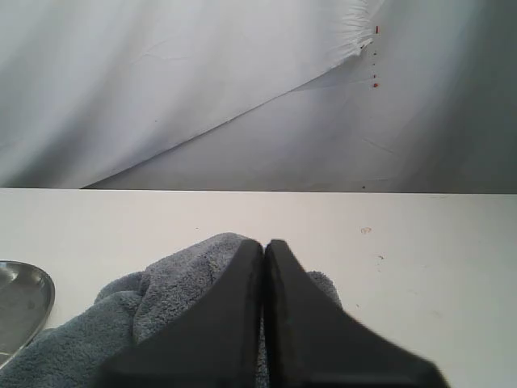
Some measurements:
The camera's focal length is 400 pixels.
The towel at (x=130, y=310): does the gripper go up or down in its camera picture to point straight at it? Tell me briefly.

Shift down.

how far do the fingers have to go forward to get to the towel
Measure in inches. Tell me briefly.

It's 7.4 inches.

Relative to the gripper, how far over to the left or right is the towel in inches? Tell me briefly.

4.3 inches to the left, approximately.

